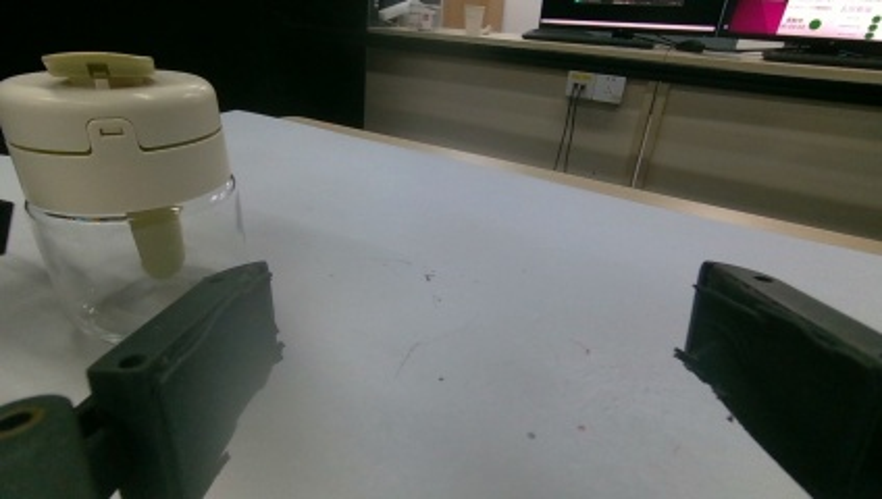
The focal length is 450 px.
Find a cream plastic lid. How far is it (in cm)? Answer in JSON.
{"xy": [111, 121], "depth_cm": 16.7}
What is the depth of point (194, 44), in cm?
92.4
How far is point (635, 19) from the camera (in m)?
1.508
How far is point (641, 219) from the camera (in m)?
0.384
